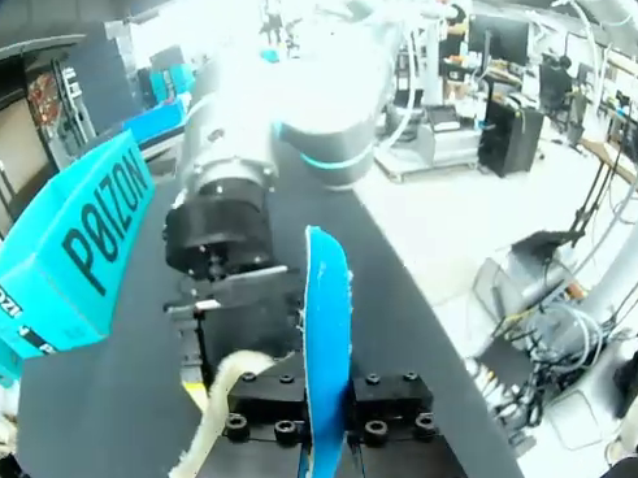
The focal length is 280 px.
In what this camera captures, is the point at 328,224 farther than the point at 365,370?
Yes

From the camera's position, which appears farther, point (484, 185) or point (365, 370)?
point (484, 185)

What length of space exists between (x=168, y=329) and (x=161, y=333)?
0.010 meters

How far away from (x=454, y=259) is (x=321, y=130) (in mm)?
1185

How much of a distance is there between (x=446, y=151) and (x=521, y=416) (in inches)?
65.65

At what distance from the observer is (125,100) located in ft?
4.412

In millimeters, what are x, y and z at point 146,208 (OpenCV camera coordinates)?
(-357, -67, 486)

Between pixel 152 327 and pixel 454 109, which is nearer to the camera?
pixel 152 327

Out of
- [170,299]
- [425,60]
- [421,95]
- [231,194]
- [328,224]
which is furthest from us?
[421,95]

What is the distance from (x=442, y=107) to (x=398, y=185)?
2.214ft

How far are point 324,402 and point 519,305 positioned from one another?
91.5 centimetres

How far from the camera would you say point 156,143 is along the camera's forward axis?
43.90 inches

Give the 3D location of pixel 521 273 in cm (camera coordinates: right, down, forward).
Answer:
(69.6, 10.9, 75.5)

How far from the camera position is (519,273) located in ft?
2.483

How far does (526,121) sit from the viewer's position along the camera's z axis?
1.435m

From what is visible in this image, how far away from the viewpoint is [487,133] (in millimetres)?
1624

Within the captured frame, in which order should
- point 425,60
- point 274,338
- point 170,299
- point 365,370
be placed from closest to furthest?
point 365,370 < point 274,338 < point 170,299 < point 425,60

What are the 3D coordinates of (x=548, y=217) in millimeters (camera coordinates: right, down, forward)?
(1578, -175, 1403)

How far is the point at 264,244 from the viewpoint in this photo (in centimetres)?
20.4

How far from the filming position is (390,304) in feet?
0.903

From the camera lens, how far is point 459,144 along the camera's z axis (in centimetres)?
170.4

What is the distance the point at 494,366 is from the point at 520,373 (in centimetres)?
11.2

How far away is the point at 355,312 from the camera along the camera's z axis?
0.273m
